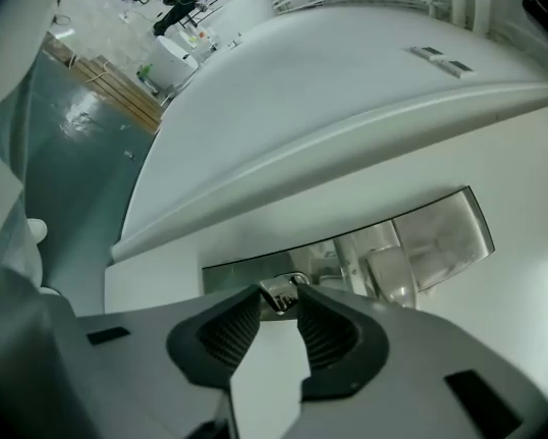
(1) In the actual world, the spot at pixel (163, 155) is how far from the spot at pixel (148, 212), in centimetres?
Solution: 32.7 cm
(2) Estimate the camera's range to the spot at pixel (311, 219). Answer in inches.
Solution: 6.6 in
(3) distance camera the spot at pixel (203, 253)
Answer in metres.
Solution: 0.227 m
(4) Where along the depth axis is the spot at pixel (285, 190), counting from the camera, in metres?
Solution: 0.225 m
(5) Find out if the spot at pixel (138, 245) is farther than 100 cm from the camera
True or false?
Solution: false
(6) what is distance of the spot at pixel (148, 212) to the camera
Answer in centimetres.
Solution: 47.8 cm
